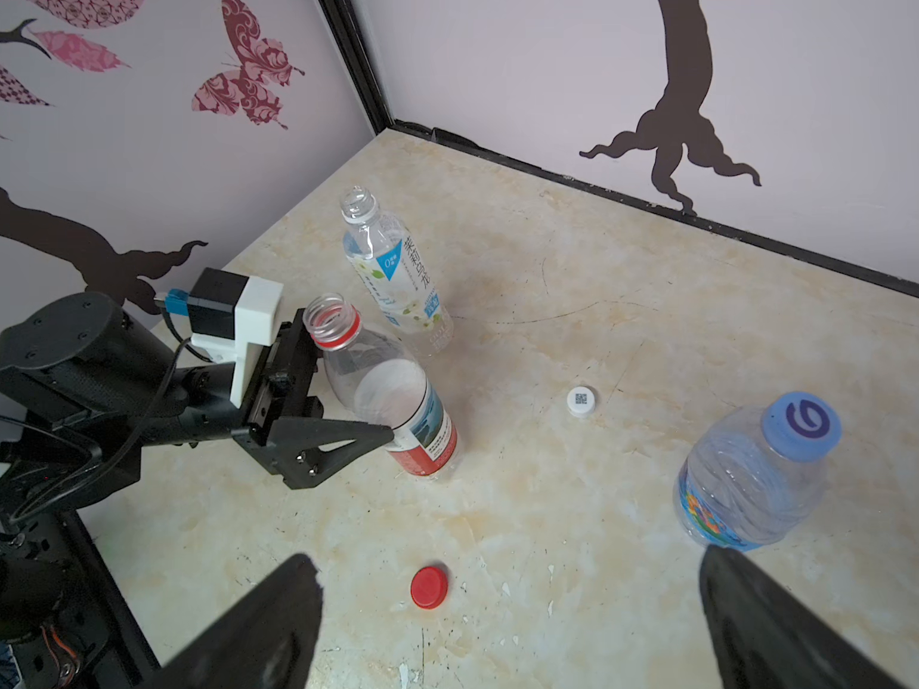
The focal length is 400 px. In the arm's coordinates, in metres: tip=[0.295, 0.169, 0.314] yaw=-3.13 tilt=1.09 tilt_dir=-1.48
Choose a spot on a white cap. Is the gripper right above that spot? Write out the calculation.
White cap: pixel (579, 401)
Spot straight below the gripper: (565, 632)
Error right in the picture ≈ 0.028 m
Error up in the picture ≈ 0.190 m
Picture right, in the arm's axes = (cos(yaw), sin(yaw)) = (cos(-3.13), sin(-3.13)) = (-1.000, -0.012)
Picture up, in the arm's axes = (-sin(yaw), cos(yaw)) = (0.012, -1.000)
Move = error right * picture right + error up * picture up = 0.028 * (-1.000, -0.012) + 0.190 * (0.012, -1.000) = (-0.026, -0.190) m
Target = tip + move = (0.295, 0.169) + (-0.026, -0.190) = (0.269, -0.021) m
Distance to move = sqrt((-0.026)^2 + (-0.190)^2) = 0.192 m
Lined up (within 0.02 m)? 0.192 >= 0.02, so no
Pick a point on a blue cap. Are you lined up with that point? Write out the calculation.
Blue cap: pixel (801, 426)
Spot straight below the gripper: (565, 632)
Error right in the picture ≈ 0.132 m
Error up in the picture ≈ 0.073 m
Picture right, in the arm's axes = (cos(yaw), sin(yaw)) = (cos(-3.13), sin(-3.13)) = (-1.000, -0.012)
Picture up, in the arm's axes = (-sin(yaw), cos(yaw)) = (0.012, -1.000)
Move = error right * picture right + error up * picture up = 0.132 * (-1.000, -0.012) + 0.073 * (0.012, -1.000) = (-0.131, -0.075) m
Target = tip + move = (0.295, 0.169) + (-0.131, -0.075) = (0.164, 0.094) m
Distance to move = sqrt((-0.131)^2 + (-0.075)^2) = 0.151 m
Lined up (within 0.02 m)? 0.151 >= 0.02, so no
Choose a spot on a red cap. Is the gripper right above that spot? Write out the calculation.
Red cap: pixel (427, 585)
Spot straight below the gripper: (565, 632)
Error right in the picture ≈ -0.120 m
Error up in the picture ≈ 0.032 m
Picture right, in the arm's axes = (cos(yaw), sin(yaw)) = (cos(-3.13), sin(-3.13)) = (-1.000, -0.012)
Picture up, in the arm's axes = (-sin(yaw), cos(yaw)) = (0.012, -1.000)
Move = error right * picture right + error up * picture up = -0.120 * (-1.000, -0.012) + 0.032 * (0.012, -1.000) = (0.120, -0.031) m
Target = tip + move = (0.295, 0.169) + (0.120, -0.031) = (0.415, 0.138) m
Distance to move = sqrt(0.120^2 + (-0.031)^2) = 0.124 m
Lined up (within 0.02 m)? 0.124 >= 0.02, so no
